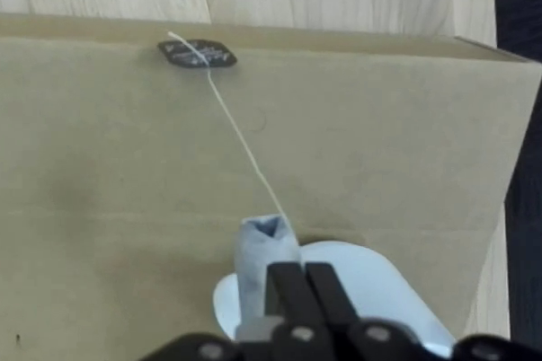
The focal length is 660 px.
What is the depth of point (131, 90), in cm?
26.8
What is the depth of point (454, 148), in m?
0.294
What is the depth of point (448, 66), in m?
0.277
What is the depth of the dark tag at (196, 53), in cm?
26.8
